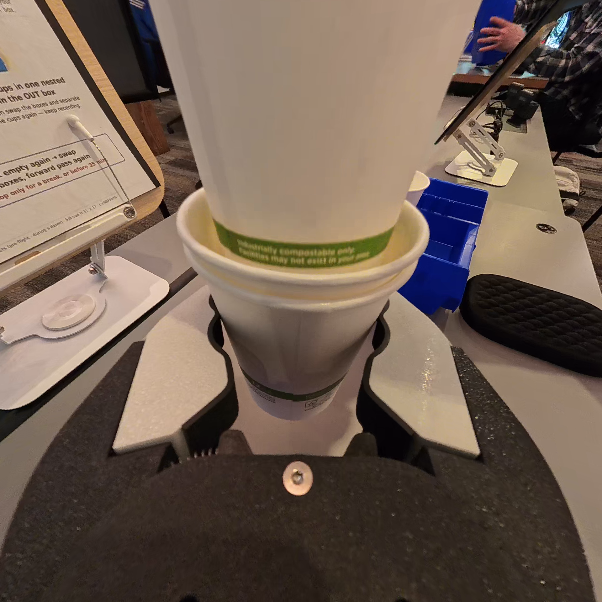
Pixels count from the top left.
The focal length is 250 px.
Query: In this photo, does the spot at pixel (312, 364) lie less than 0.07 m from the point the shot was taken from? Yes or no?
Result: No
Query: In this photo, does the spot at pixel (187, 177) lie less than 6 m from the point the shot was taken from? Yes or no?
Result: Yes
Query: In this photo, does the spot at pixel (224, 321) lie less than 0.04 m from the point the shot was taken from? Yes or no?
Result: No
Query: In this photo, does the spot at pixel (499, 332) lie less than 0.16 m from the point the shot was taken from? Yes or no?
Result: No
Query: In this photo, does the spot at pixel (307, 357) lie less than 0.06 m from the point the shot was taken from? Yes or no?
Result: No
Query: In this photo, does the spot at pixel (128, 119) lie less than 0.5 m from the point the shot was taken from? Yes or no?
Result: Yes
